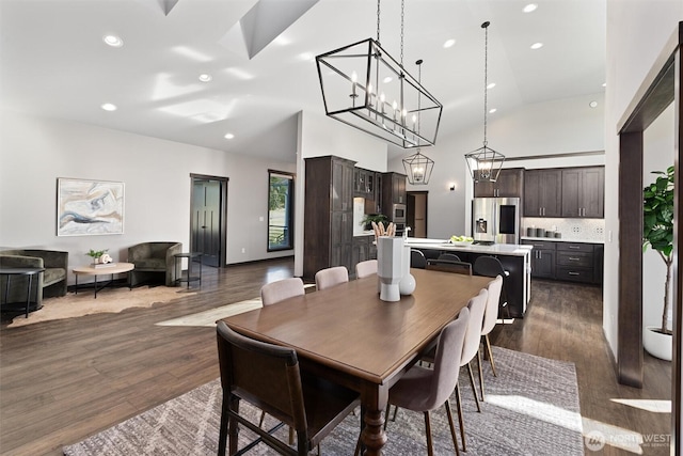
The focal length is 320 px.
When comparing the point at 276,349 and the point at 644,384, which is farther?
the point at 644,384

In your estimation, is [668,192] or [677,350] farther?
[668,192]

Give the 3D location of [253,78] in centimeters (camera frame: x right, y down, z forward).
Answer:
(-131, -223, 482)

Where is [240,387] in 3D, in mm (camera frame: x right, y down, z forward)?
(-428, 675, 1373)

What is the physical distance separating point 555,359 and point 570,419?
3.29ft

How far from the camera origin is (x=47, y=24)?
128 inches

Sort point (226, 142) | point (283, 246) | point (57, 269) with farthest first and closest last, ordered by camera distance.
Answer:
point (283, 246) > point (226, 142) > point (57, 269)

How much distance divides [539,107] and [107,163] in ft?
29.3

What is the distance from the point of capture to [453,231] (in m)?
8.33

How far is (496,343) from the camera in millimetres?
3340

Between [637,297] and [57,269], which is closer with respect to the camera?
[637,297]

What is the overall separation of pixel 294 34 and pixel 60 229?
470 cm

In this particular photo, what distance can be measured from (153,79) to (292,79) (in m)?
1.94

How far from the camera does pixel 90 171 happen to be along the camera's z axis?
17.9 feet

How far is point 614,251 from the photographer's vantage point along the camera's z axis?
2.90 meters

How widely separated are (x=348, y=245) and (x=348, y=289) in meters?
4.28

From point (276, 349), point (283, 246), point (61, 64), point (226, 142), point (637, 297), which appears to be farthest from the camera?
point (283, 246)

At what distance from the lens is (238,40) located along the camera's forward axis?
413 centimetres

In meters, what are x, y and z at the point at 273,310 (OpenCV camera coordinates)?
(-0.39, 0.47, 1.86)

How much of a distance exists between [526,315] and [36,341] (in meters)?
5.57

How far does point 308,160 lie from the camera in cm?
630

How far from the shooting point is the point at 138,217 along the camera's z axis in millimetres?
6082

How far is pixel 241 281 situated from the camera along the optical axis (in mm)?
6156
